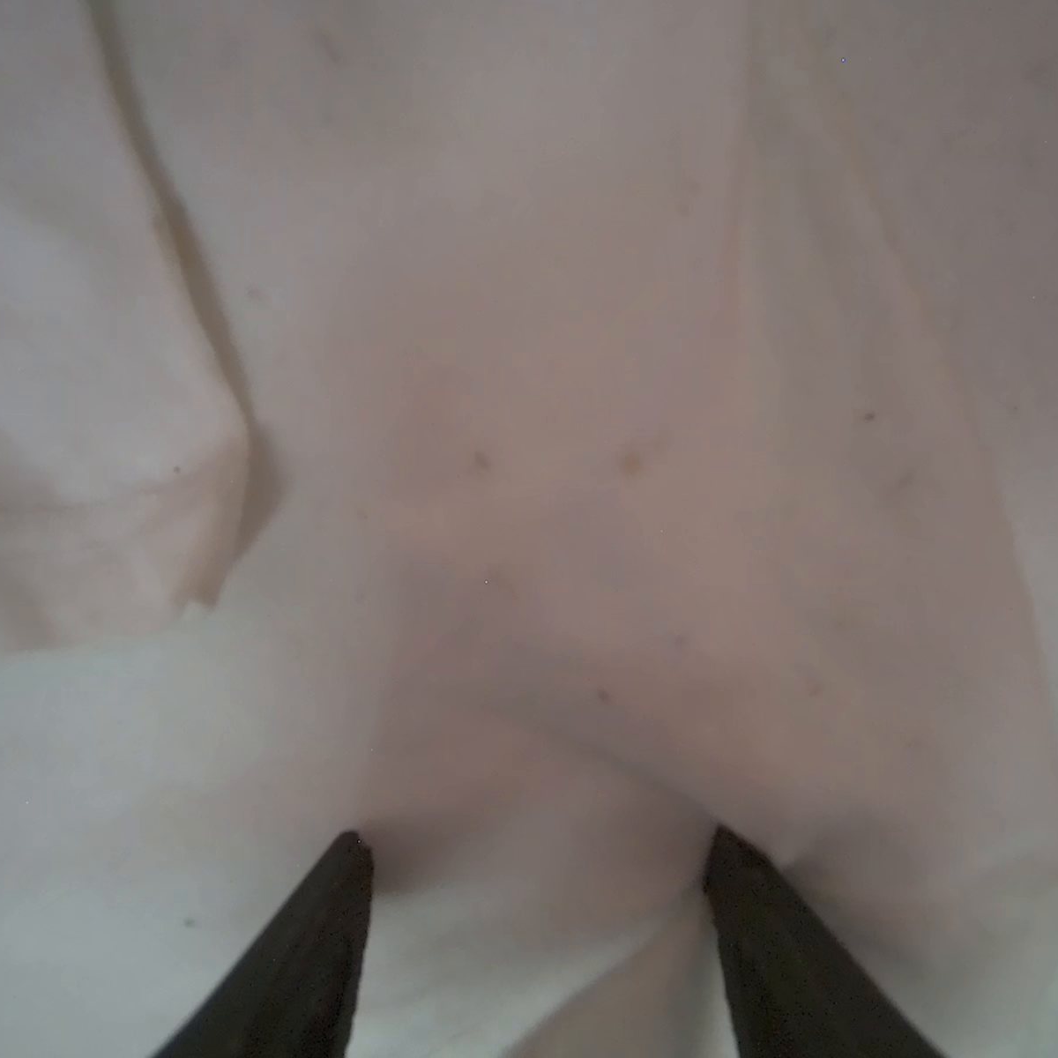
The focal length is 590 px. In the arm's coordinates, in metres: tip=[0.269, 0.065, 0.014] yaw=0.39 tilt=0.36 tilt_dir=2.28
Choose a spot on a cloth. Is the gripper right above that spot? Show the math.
Cloth: at (637, 459)
Where the gripper would land: (532, 841)
Error right in the picture ≈ 0.016 m
Error up in the picture ≈ 0.060 m
Picture right, in the arm's axes = (cos(yaw), sin(yaw)) = (cos(0.39), sin(0.39)) = (0.925, 0.380)
Picture up, in the arm's axes = (-sin(yaw), cos(yaw)) = (-0.380, 0.925)
Move = error right × picture right + error up × picture up = 0.016 × (0.925, 0.380) + 0.060 × (-0.380, 0.925) = (-0.008, 0.062) m
New position = tip + move = (0.269, 0.065) + (-0.008, 0.062) = (0.261, 0.127) m
Distance to move = √((-0.008)² + 0.062²) = 0.063 m
Lined up (within 0.02 m)? 0.063 ≥ 0.02, so no
